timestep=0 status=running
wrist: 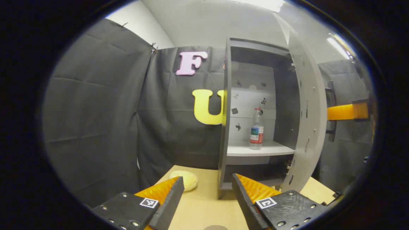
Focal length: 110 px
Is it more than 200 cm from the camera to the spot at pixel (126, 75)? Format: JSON {"answer": false}
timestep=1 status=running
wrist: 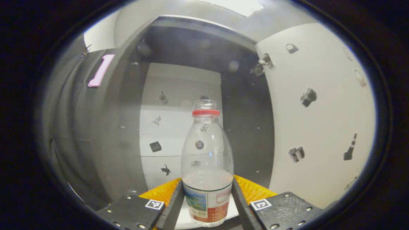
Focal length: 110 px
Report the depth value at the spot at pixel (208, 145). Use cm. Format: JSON {"answer_cm": 10.5}
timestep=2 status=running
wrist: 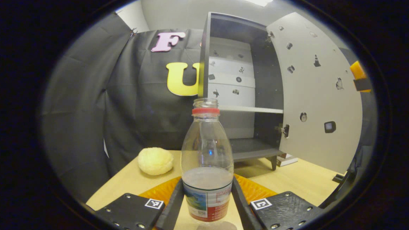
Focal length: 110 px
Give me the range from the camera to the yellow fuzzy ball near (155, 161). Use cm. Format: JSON {"answer_cm": 38.3}
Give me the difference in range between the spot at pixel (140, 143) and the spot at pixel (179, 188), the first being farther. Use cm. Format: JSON {"answer_cm": 61.3}
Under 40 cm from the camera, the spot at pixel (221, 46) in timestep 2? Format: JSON {"answer": false}
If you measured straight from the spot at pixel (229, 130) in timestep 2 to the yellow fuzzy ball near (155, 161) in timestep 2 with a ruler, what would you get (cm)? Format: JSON {"answer_cm": 43.7}
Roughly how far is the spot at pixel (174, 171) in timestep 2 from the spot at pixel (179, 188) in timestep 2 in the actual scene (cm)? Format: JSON {"answer_cm": 43.3}
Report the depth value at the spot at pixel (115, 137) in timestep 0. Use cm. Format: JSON {"answer_cm": 63.3}
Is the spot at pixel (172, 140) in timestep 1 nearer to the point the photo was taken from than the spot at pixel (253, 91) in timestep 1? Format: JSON {"answer": false}
